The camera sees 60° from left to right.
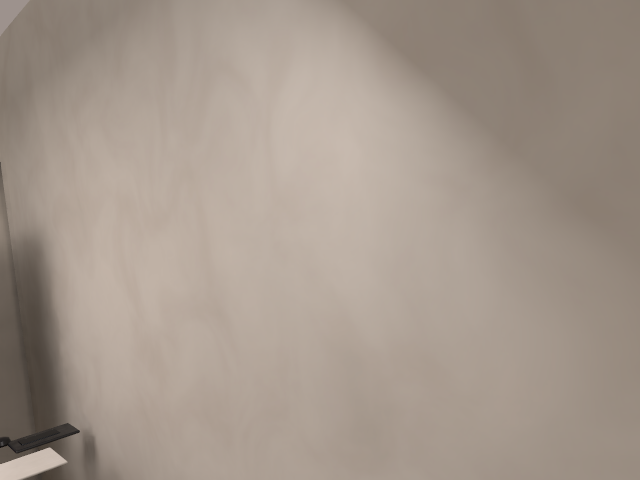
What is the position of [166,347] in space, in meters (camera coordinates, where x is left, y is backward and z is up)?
(0.600, -2.148, -0.420)

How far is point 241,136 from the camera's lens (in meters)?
1.630

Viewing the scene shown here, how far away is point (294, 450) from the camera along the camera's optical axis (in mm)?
1610

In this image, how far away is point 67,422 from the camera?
10.489 feet

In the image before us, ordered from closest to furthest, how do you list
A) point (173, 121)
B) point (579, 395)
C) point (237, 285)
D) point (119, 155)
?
point (579, 395), point (237, 285), point (173, 121), point (119, 155)

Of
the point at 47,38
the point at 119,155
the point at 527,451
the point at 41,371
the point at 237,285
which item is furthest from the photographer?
the point at 41,371

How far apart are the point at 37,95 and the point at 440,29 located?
8.431 ft

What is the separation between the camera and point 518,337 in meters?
1.047

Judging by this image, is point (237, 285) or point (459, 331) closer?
point (459, 331)

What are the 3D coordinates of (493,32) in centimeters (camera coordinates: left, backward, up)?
(-32.1, -101.6, 38.3)

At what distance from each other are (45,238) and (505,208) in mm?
2821

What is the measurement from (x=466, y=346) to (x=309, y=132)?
65.6 centimetres

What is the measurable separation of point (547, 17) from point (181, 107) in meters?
1.262

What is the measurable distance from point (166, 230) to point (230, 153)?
51.9 cm

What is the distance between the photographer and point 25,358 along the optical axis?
3715 mm

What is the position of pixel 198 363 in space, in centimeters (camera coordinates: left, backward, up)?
(43.6, -197.4, -44.3)

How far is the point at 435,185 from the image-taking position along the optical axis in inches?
45.15

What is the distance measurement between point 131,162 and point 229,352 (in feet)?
2.959

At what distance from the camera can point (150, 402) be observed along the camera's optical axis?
231.5 centimetres

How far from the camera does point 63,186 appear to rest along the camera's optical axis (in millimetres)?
2803

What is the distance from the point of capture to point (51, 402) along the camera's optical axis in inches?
133.53

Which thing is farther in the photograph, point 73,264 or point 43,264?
point 43,264
